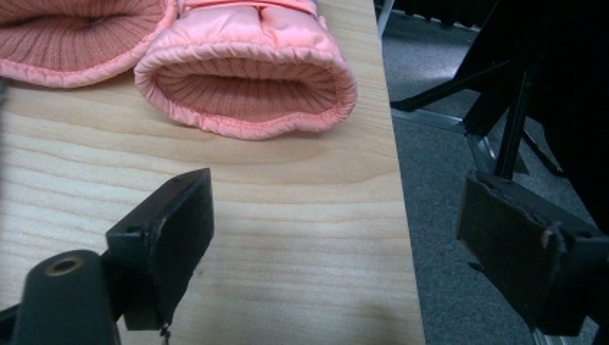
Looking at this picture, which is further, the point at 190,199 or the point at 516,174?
the point at 516,174

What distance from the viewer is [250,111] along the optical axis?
157 mm

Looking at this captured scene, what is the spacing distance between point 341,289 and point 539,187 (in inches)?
51.11

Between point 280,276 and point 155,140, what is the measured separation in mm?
91

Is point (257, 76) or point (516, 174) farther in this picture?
point (516, 174)

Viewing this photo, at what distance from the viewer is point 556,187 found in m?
1.131

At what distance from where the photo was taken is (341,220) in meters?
0.140

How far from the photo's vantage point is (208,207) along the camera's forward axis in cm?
9.2

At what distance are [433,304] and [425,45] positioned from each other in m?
1.432

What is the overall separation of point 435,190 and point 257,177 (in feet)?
3.194

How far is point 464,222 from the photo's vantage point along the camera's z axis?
8.9 cm

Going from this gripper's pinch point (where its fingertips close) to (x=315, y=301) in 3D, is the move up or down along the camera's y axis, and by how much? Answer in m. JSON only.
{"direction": "down", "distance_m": 0.041}

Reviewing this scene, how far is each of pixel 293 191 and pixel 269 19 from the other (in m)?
0.079

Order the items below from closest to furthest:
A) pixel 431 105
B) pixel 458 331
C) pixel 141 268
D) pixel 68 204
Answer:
1. pixel 141 268
2. pixel 68 204
3. pixel 458 331
4. pixel 431 105

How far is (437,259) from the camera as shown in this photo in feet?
2.761

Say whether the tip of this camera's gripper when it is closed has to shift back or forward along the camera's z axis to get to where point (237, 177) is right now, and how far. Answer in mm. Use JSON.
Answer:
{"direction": "forward", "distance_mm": 34}

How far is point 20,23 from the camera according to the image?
149 millimetres

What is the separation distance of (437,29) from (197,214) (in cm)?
217.7

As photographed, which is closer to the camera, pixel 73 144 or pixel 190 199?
pixel 190 199

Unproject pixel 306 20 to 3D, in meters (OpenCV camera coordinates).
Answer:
(0.001, -0.070, 0.143)

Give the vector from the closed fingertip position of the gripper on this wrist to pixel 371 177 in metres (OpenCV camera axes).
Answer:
(0.026, -0.004, 0.048)

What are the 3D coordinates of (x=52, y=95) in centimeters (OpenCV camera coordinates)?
(-12.9, -3.9, 15.9)

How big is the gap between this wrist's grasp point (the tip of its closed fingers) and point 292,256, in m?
0.033

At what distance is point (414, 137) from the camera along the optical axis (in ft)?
3.816

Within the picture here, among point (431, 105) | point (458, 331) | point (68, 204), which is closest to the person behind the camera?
point (68, 204)

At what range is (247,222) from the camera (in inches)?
5.17

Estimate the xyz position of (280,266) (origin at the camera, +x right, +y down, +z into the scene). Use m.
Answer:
(-0.009, 0.037, 0.121)
